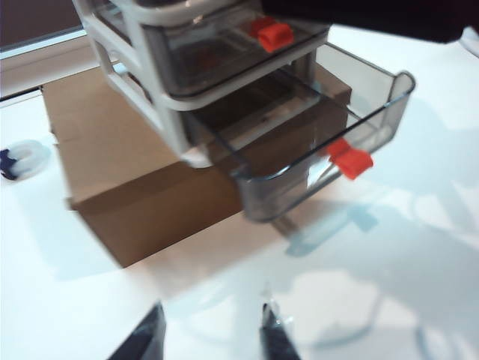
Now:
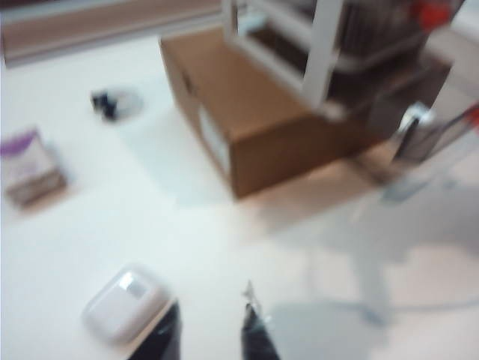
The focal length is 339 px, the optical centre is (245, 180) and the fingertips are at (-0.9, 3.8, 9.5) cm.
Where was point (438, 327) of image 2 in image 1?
out of view
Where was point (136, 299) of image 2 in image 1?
out of view
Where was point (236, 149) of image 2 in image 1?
[87, 216]
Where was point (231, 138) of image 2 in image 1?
[75, 205]
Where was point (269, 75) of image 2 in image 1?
[143, 116]
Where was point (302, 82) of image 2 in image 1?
[161, 124]
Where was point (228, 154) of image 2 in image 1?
[84, 221]
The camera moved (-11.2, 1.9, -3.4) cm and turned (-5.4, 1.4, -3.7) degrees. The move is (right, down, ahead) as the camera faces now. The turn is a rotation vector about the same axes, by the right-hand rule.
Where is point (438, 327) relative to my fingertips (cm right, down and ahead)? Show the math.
Match in image 1: out of view, so can't triangulate
Depth by eye ≈ 26.1 cm
Right of the camera = (x - centre x) × depth / focal length = (438 - 245) × 26.1 / 339 = 14.9 cm
Down from the camera = (y - centre y) × depth / focal length = (327 - 180) × 26.1 / 339 = 11.3 cm
From the fingertips = (right, down, depth) - fingertips = (14.9, 11.3, 26.1) - (-0.9, 3.8, 9.5) = (15.8, 7.5, 16.6) cm
Between the fingers? no
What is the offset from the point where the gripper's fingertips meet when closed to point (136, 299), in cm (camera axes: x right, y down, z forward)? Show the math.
Match in image 1: out of view, so can't triangulate
Depth by eye ≈ 25.8 cm
Right of the camera = (x - centre x) × depth / focal length = (136 - 245) × 25.8 / 339 = -8.3 cm
Down from the camera = (y - centre y) × depth / focal length = (299 - 180) × 25.8 / 339 = 9.1 cm
From the fingertips = (right, down, depth) - fingertips = (-8.3, 9.1, 25.8) - (-0.9, 3.8, 9.5) = (-7.4, 5.3, 16.3) cm
Between the fingers? no
